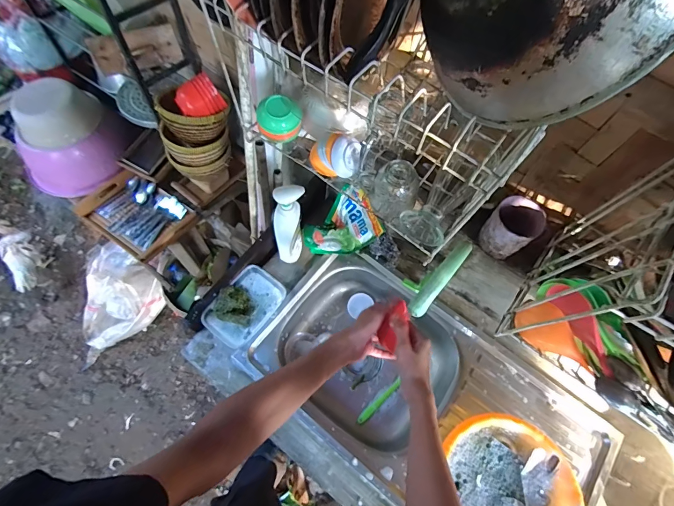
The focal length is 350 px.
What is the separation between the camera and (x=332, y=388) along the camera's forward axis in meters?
0.864

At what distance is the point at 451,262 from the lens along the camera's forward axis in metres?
0.542

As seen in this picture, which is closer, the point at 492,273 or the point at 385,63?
the point at 385,63

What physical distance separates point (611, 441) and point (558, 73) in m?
0.810

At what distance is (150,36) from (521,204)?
3.360 feet

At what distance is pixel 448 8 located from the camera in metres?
0.310

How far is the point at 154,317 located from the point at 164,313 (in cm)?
4.2

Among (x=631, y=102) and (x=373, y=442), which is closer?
(x=631, y=102)

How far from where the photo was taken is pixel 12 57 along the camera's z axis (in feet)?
3.730

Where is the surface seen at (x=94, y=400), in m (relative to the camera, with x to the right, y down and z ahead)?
(-1.045, 0.635, 1.518)

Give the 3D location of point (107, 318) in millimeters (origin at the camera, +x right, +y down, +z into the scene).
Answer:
(-1050, 301, 1609)

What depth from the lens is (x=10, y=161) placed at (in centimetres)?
214.1

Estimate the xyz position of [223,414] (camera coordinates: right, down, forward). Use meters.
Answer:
(-0.134, 0.192, 0.419)

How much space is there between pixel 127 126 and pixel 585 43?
4.479 ft

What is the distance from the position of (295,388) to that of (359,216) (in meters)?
0.452

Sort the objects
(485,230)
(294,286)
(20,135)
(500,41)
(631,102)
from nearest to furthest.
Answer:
(500,41) → (631,102) → (485,230) → (294,286) → (20,135)

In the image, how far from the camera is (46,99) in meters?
1.059

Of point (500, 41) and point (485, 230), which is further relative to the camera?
point (485, 230)

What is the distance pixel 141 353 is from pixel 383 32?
169.2 centimetres

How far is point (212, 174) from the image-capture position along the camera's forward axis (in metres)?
1.105

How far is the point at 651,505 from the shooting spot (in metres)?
0.698

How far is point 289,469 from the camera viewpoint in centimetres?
127.1

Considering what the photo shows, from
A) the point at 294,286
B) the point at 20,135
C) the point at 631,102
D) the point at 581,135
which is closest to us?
the point at 631,102
